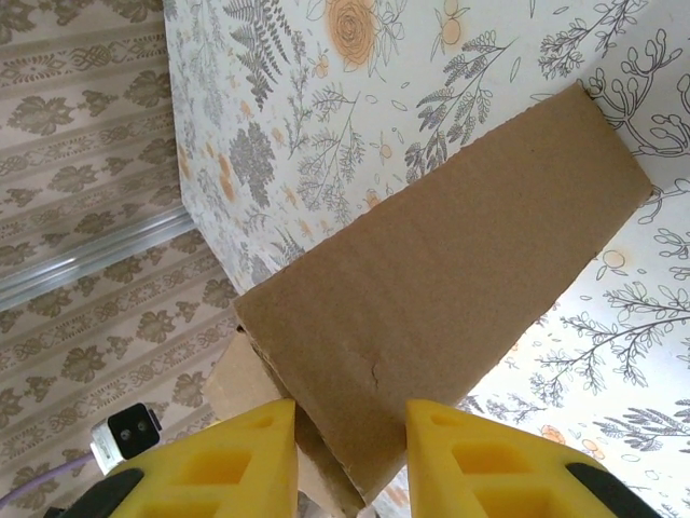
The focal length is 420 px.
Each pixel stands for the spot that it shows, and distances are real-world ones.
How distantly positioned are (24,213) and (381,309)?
74.3cm

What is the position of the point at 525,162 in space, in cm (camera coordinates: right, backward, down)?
(5.7, -13.4, -3.1)

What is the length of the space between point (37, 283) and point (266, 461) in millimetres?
890

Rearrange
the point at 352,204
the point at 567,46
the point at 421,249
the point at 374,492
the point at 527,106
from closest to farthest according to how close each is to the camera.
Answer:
the point at 374,492 → the point at 421,249 → the point at 567,46 → the point at 527,106 → the point at 352,204

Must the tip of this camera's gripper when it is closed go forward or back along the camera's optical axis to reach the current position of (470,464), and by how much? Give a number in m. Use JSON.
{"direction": "back", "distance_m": 0.020}

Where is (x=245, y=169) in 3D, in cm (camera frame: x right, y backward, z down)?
(-12.0, -49.0, -10.3)

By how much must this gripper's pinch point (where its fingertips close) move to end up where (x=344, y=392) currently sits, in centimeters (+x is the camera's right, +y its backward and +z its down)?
(-0.2, 0.0, -0.6)

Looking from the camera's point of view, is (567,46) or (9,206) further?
(9,206)

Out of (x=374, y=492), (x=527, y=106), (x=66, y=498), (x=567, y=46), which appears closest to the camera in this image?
(x=374, y=492)

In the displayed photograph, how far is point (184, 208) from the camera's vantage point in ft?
2.92

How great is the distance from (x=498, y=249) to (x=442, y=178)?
1.01 inches

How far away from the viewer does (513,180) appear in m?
0.13

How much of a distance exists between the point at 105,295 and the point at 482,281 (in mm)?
862

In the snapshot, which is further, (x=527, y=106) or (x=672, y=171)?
(x=527, y=106)

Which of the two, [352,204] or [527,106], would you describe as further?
[352,204]

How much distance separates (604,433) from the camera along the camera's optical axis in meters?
0.24

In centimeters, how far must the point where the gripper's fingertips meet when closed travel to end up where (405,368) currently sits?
1.7

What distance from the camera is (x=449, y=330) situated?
0.350 feet

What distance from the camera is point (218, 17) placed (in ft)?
1.24

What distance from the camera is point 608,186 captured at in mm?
148

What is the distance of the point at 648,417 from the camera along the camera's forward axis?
0.21 meters

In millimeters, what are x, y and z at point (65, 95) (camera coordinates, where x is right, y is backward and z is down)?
(-348, -511, -200)

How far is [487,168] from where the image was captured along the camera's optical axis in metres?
0.13

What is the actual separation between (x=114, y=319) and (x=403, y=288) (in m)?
0.84

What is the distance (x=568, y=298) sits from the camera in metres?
0.21

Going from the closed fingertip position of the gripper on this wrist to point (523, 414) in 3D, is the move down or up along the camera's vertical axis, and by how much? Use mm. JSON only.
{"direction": "down", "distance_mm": 72}

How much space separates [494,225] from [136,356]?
81.7cm
